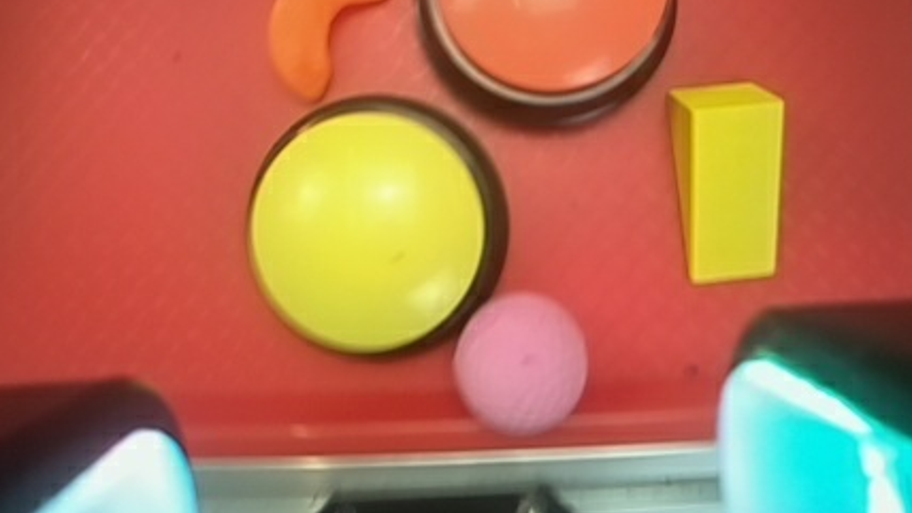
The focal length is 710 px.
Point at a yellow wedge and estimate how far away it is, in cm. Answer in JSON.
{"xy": [731, 181], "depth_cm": 23.0}
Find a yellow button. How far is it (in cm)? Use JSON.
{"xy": [371, 226], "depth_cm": 20.7}
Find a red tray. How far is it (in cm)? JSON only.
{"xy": [67, 354], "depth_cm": 25.0}
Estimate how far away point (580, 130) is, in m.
0.248
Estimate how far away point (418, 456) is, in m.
0.232
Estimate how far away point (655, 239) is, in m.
0.245
